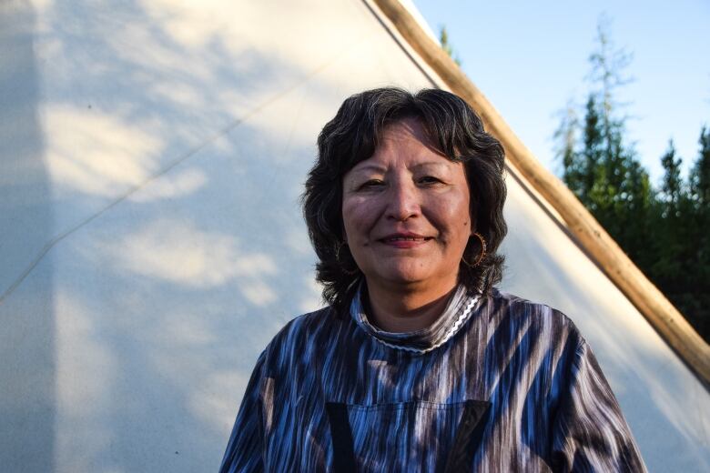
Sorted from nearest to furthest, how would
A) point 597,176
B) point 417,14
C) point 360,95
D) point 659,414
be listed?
point 360,95 < point 659,414 < point 417,14 < point 597,176

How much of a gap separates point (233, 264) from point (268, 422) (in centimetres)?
127

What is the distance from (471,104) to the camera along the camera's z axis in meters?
3.37

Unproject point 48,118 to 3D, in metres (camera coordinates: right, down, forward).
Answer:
(-1.21, -0.47, 2.91)

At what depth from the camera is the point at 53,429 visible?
2.54 meters

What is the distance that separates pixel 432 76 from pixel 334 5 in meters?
0.58

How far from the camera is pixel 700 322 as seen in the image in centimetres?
723

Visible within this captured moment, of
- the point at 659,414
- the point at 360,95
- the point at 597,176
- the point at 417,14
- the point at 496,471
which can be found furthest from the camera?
the point at 597,176

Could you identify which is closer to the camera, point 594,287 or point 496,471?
point 496,471

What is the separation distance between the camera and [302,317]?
6.23 feet

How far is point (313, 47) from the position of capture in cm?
341

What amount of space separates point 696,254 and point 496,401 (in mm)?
6525

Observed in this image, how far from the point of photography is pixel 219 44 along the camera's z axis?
3289 millimetres

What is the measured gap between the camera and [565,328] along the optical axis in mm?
1580

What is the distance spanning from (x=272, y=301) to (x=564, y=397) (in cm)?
165

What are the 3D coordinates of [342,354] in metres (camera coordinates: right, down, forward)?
(-0.03, 0.28, 1.74)

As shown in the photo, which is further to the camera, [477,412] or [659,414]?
[659,414]

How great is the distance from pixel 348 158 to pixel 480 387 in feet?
2.03

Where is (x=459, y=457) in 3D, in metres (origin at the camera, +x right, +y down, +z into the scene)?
(0.21, 0.45, 1.49)

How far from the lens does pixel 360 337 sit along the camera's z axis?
5.76 ft

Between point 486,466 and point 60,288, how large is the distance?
6.01ft

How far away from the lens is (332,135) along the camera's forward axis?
1.77m

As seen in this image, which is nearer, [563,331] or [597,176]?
[563,331]
